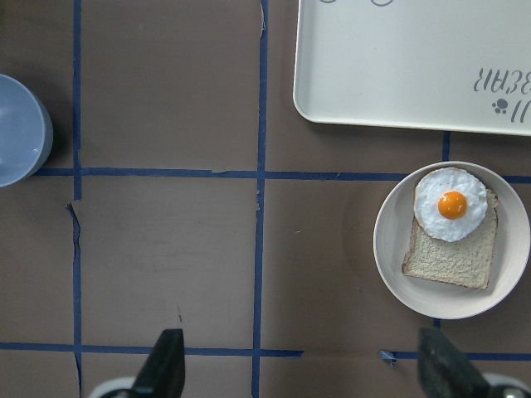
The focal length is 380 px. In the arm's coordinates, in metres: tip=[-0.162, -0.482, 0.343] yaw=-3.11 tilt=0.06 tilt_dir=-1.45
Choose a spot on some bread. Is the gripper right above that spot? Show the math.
Bread: pixel (460, 263)
Going straight down, the gripper lands at: (278, 230)
Offset right in the image ≈ 0.233 m
Offset up in the image ≈ -0.040 m
Image right, in the arm's axes = (cos(yaw), sin(yaw)) = (cos(-3.11), sin(-3.11)) = (-1.000, -0.032)
Image up, in the arm's axes = (-sin(yaw), cos(yaw)) = (0.032, -1.000)
Move = offset right × image right + offset up × image up = 0.233 × (-1.000, -0.032) + (-0.040) × (0.032, -1.000) = (-0.234, 0.033) m
New position = tip + move = (-0.162, -0.482) + (-0.234, 0.033) = (-0.396, -0.449) m
Length of the move = √((-0.234)² + 0.033²) = 0.236 m
Lined up (within 0.02 m)? 0.236 ≥ 0.02, so no
